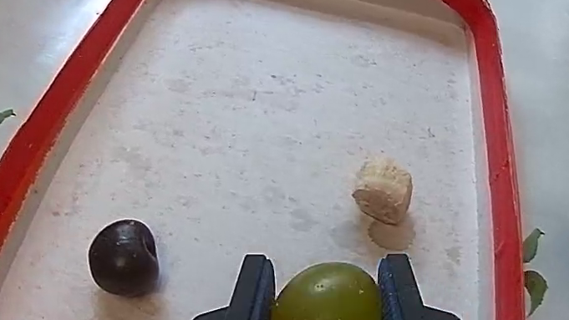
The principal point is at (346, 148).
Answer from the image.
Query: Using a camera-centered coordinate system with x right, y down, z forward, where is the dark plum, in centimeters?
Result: (-7.0, 4.3, 17.0)
